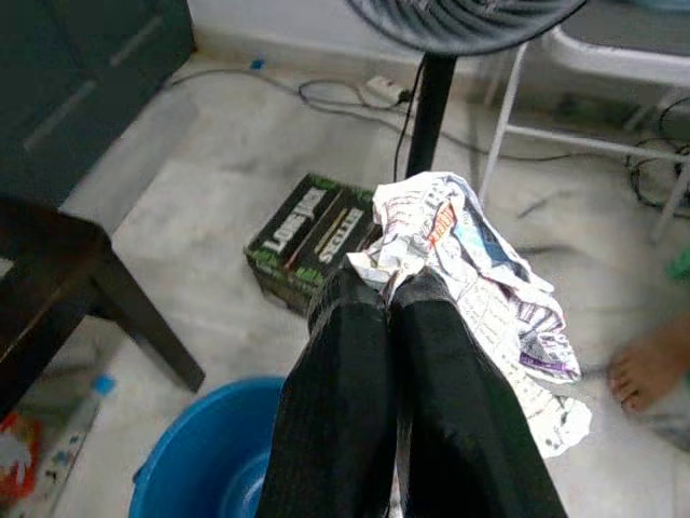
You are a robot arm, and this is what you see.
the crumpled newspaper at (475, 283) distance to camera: 123 millimetres.
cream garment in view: No.
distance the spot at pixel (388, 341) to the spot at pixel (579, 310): 918 millimetres.
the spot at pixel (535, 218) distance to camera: 968 millimetres.
